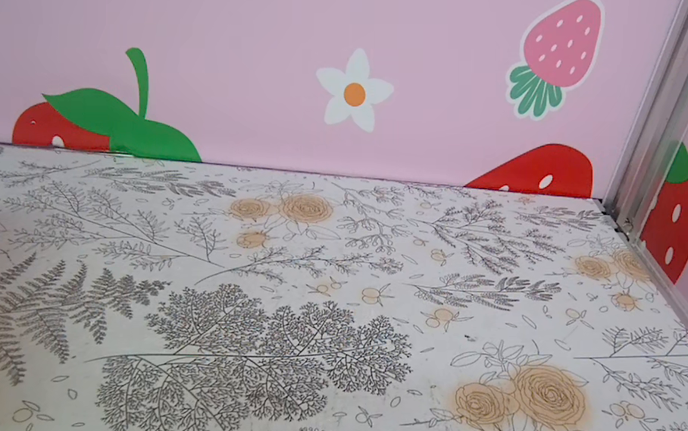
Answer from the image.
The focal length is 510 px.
Going by depth from the camera, is the spot at (358, 83) the nearer one relative to the spot at (567, 416)?
Options: Yes | No
=> No
Going by depth from the camera, is the spot at (278, 86) the nearer one relative to the spot at (242, 334)?
Options: Yes | No
=> No
Going by depth from the camera, is the spot at (407, 209) the nearer one relative to the spot at (63, 416)?
Options: No | Yes
=> No
